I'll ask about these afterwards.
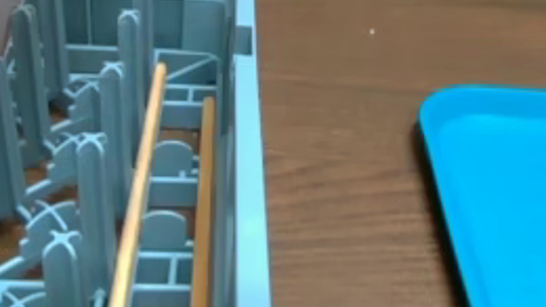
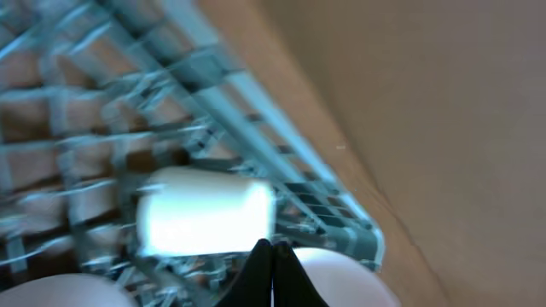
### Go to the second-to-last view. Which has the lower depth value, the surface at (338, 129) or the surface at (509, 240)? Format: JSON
{"answer": "surface at (509, 240)"}

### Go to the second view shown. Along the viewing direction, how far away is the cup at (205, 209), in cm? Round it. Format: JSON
{"answer_cm": 24}

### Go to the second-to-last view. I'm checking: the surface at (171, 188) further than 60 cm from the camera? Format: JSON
{"answer": false}

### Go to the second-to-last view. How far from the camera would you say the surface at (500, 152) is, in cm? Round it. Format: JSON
{"answer_cm": 42}

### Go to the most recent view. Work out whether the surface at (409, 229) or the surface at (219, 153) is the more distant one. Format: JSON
{"answer": "surface at (409, 229)"}

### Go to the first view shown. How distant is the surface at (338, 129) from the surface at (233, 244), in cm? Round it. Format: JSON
{"answer_cm": 24}

